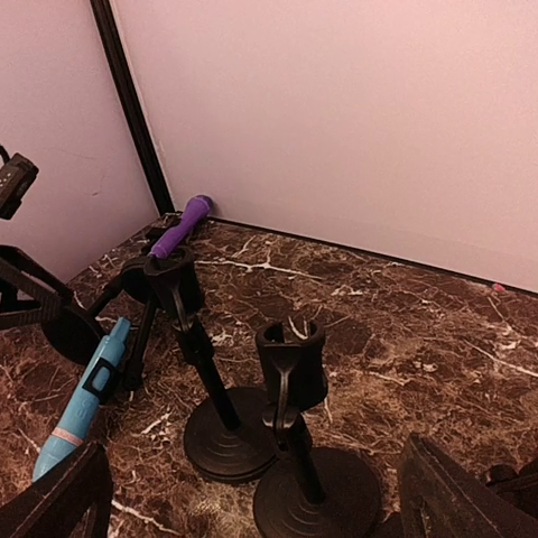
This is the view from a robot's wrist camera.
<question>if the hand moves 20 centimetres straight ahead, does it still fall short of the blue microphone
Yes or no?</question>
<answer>yes</answer>
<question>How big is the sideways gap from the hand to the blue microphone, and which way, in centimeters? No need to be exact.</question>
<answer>left by 18 centimetres</answer>
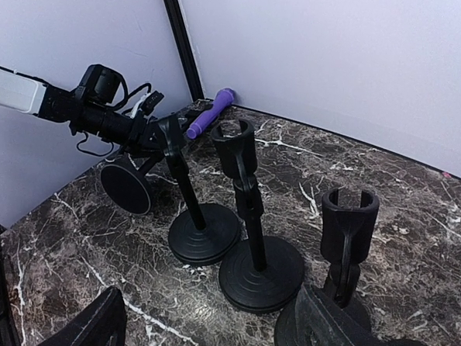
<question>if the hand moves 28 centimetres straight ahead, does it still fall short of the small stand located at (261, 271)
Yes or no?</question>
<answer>no</answer>
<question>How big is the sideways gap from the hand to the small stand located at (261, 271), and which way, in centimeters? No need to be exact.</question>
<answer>right by 6 centimetres</answer>
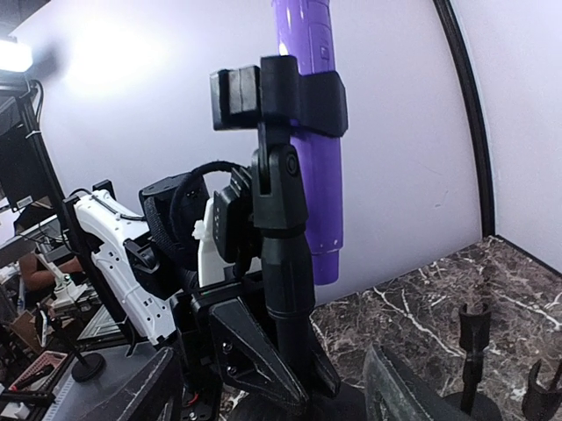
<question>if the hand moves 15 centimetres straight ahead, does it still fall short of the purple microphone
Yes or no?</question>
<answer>no</answer>
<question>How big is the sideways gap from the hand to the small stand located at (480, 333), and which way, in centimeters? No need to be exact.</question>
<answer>right by 21 centimetres</answer>
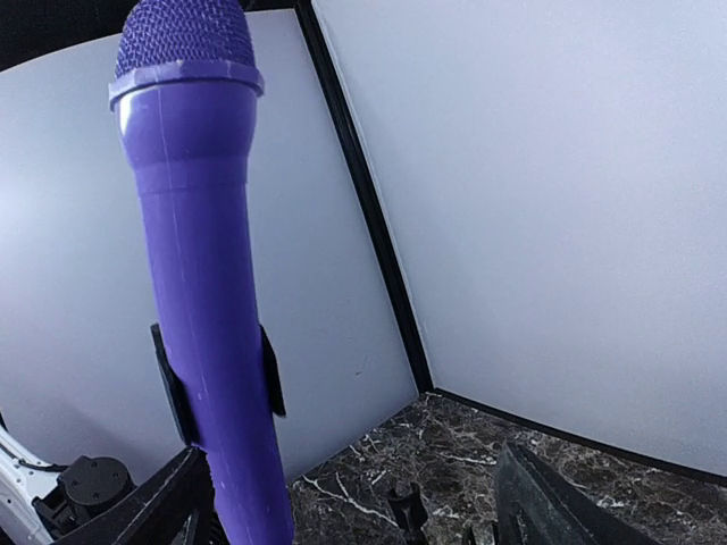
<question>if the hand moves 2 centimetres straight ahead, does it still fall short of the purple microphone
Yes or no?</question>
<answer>yes</answer>
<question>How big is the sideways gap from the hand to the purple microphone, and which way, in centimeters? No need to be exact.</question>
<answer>left by 4 centimetres</answer>
